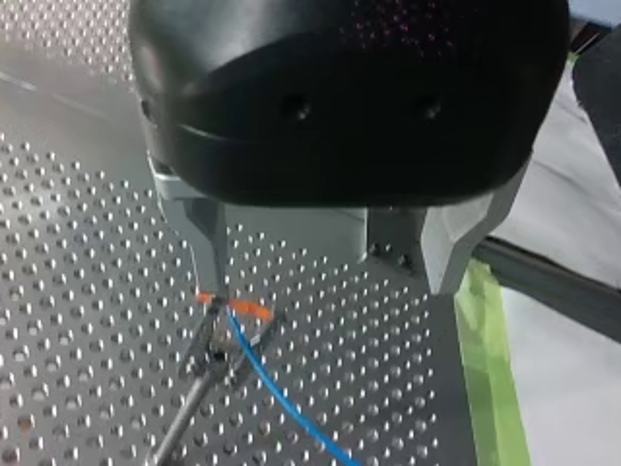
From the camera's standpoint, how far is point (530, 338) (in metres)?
0.56

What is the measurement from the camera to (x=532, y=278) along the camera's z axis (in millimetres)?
628

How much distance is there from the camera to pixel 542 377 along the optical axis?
0.53 meters

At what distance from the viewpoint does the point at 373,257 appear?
0.54m

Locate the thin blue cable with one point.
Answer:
[288, 402]

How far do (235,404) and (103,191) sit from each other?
0.20m

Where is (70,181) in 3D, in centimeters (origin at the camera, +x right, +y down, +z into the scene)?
(-18.7, -4.0, 45.6)

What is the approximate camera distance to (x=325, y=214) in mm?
554

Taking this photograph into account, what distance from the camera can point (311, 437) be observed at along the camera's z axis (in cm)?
39.6

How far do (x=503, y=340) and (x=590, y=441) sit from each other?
0.10 metres

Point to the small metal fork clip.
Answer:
[229, 313]

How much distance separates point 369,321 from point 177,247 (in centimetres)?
16.9

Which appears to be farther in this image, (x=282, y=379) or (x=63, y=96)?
(x=63, y=96)

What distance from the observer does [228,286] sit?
452 millimetres

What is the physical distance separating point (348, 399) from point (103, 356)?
176 millimetres

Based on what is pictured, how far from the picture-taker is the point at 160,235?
45.9 centimetres

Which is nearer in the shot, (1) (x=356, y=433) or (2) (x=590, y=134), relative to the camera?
(1) (x=356, y=433)

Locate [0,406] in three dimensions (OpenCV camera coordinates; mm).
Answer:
(-177, 99, 328)

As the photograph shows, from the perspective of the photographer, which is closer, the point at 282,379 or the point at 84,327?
the point at 84,327
